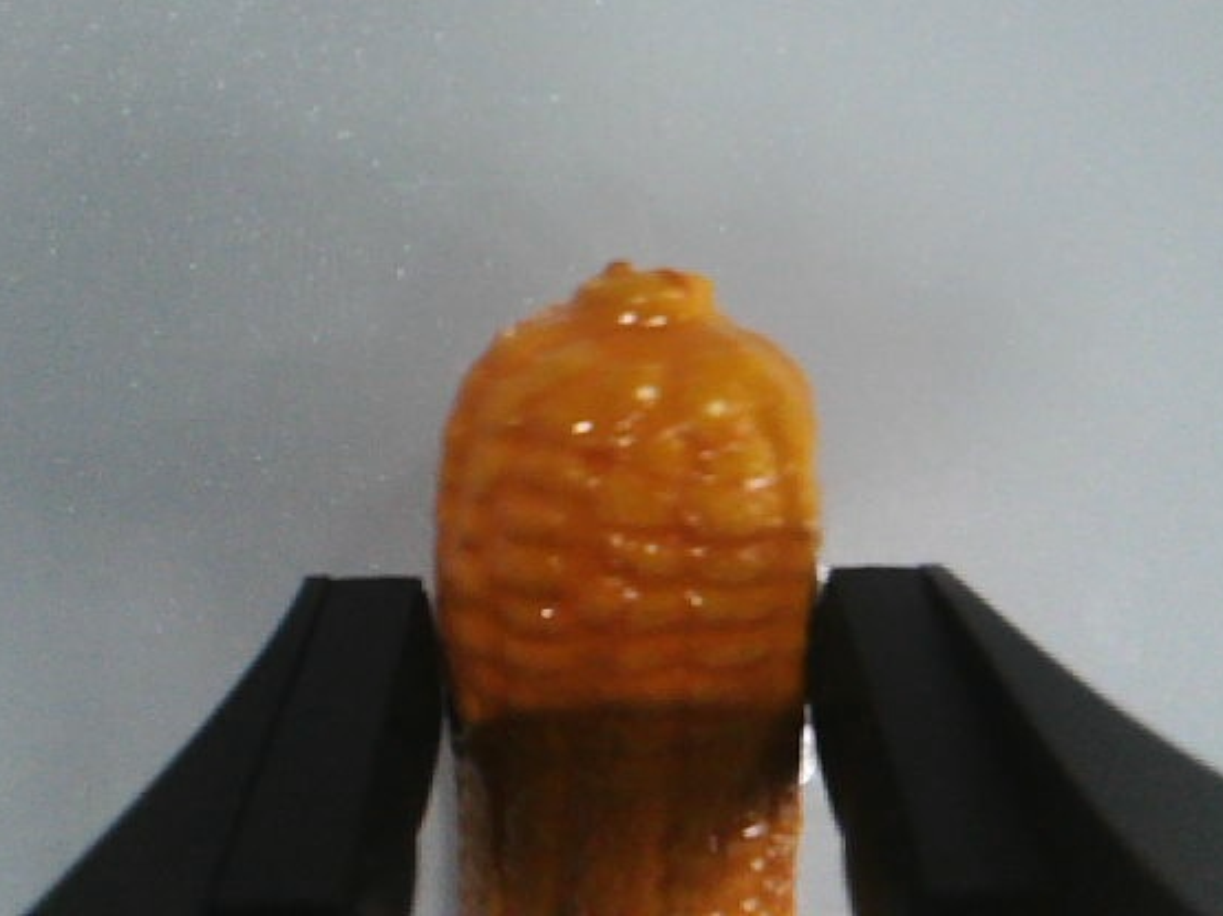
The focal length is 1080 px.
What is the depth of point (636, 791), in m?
0.104
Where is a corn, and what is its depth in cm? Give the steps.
Pixel: (630, 508)
Edge pixels: (438, 589), (813, 589)
Size in the image = 813 - 438 = 375 px
Real size: about 3.8 cm
Distance from the camera = focal length * real size / size in the image = 1080 * 3.8 / 375 = 10.9 cm
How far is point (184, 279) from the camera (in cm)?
14.0
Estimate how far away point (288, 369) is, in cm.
14.2
